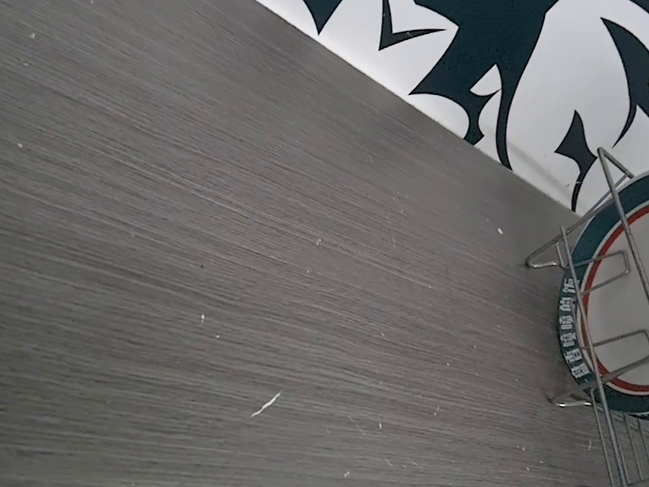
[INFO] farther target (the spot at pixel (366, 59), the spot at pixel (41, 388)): spot at pixel (366, 59)
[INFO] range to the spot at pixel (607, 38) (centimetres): 56.2
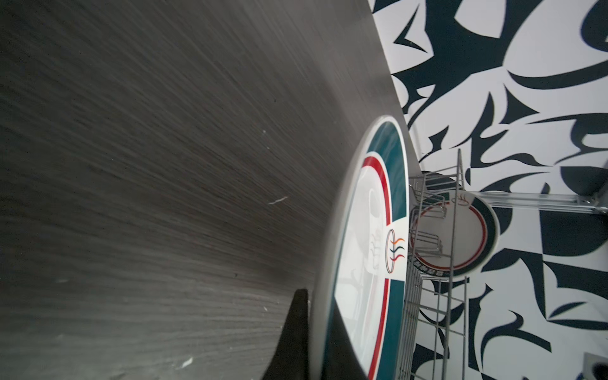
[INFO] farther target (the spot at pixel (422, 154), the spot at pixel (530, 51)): spot at pixel (422, 154)
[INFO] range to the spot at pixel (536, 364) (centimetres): 52.3
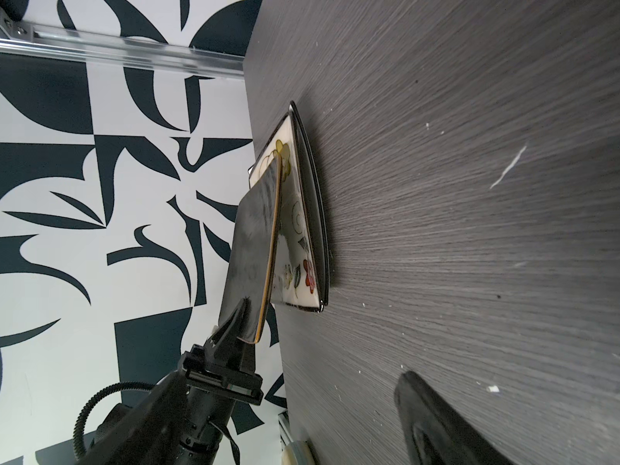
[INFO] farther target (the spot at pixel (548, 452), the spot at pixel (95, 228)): spot at pixel (95, 228)
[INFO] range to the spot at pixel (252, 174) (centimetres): 45.0
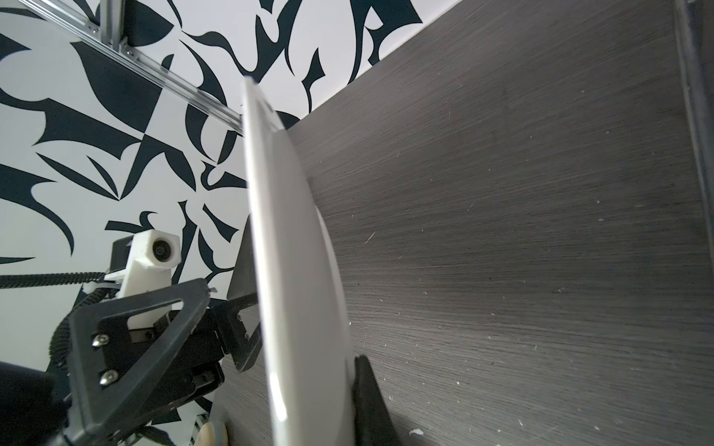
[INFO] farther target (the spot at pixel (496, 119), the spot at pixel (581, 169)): spot at pixel (496, 119)
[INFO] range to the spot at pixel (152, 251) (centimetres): 22.6
